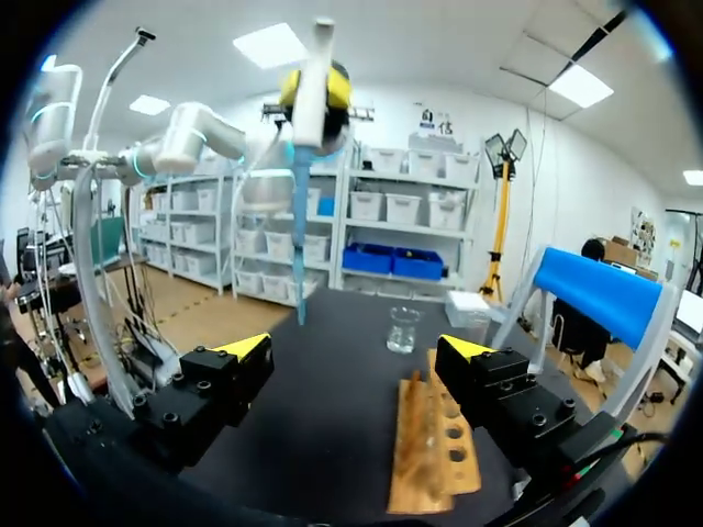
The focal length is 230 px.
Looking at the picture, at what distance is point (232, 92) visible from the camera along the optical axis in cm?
228.2

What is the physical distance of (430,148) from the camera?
7.097 ft

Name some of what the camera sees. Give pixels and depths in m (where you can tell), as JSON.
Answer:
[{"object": "pipette", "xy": [310, 109], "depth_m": 0.149}, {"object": "rack", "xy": [464, 470]}, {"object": "glass beaker", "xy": [403, 328]}]

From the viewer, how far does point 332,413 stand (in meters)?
0.283

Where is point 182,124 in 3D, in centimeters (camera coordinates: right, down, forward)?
(-42.7, -32.5, 38.0)

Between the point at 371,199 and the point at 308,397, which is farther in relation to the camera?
the point at 371,199

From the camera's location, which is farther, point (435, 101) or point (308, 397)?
point (435, 101)

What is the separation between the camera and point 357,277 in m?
2.282

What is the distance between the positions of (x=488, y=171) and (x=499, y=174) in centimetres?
28.9

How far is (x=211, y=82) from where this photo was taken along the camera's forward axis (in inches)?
74.53

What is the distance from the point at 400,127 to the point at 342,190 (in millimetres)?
1049

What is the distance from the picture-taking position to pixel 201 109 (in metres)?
0.402

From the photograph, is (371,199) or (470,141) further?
(470,141)

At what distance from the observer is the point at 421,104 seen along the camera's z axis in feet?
6.848

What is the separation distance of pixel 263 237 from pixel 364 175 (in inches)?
47.32

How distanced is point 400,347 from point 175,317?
7.225ft

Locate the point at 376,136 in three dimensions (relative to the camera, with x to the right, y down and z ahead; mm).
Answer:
(214, -1285, 2252)

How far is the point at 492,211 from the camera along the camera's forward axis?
2.112 m
